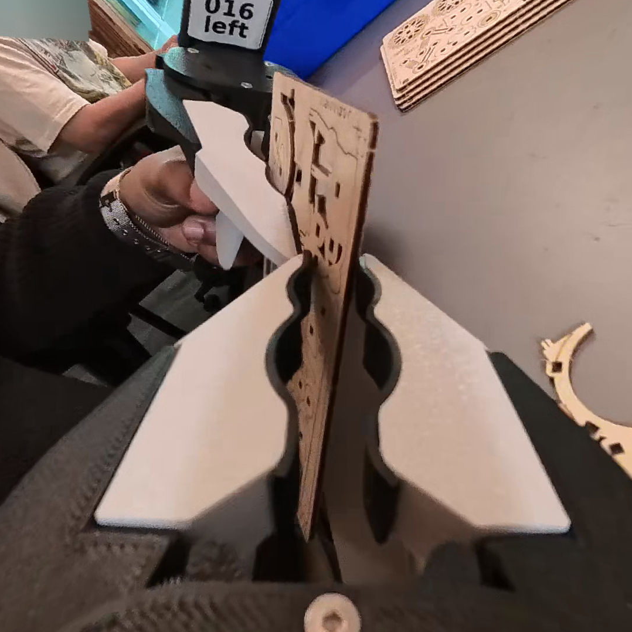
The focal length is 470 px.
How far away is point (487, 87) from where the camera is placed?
0.854ft

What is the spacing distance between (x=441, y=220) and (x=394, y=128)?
0.106 m

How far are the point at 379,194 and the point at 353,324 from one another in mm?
90

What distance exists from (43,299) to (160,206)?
0.155m

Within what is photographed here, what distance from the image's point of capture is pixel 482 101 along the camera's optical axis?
0.257 metres

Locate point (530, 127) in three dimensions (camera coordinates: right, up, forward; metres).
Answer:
(0.106, 0.093, 0.222)

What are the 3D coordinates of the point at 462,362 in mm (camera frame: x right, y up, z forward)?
(29, -8, 90)

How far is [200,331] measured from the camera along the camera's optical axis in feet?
0.328

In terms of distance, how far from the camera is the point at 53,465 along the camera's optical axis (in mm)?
74

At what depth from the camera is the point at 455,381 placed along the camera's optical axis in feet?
0.283

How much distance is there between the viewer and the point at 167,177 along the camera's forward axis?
0.818 feet

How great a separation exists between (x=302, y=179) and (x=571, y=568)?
127 millimetres

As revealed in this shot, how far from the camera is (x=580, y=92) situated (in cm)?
21.3

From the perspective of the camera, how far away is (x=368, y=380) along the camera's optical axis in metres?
0.205

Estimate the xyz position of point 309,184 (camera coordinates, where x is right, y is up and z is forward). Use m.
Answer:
(-0.001, 0.043, 0.149)

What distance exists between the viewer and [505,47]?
0.268 meters

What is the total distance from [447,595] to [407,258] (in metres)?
0.189
